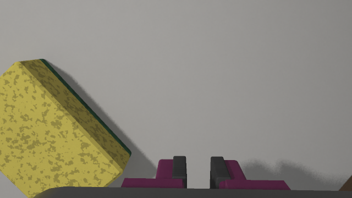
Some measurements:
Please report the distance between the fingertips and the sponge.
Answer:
approximately 4.1 inches
